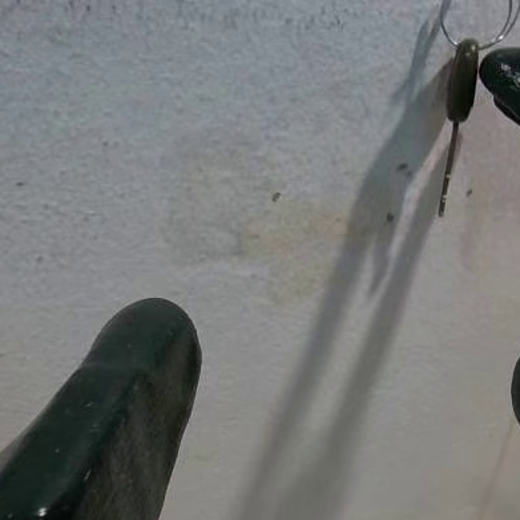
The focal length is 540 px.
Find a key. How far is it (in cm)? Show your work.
Location: (464, 65)
Edges: (440, 216), (469, 39)
Size in pixels = √((469 - 440)² + (216 - 39)²) = 179 px
Real size ≈ 8.7 cm
Distance from the camera = focal length × real size / size in pixels = 540 × 8.7 / 179 = 26.2 cm
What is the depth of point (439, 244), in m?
0.30
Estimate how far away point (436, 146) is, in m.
0.27
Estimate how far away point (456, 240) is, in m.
0.31
